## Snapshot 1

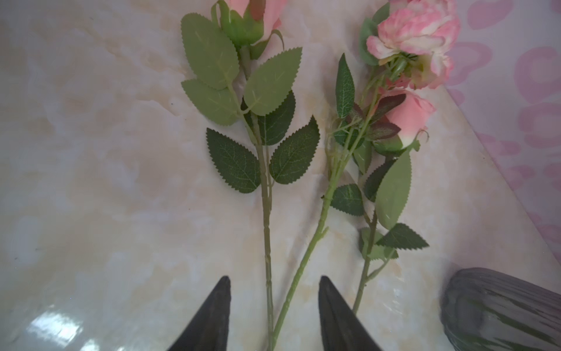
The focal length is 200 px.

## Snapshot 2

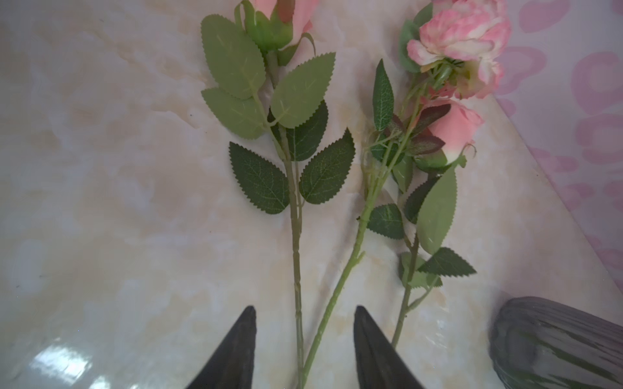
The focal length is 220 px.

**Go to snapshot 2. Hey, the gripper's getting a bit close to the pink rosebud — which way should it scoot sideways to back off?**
Left

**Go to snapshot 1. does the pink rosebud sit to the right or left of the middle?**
Right

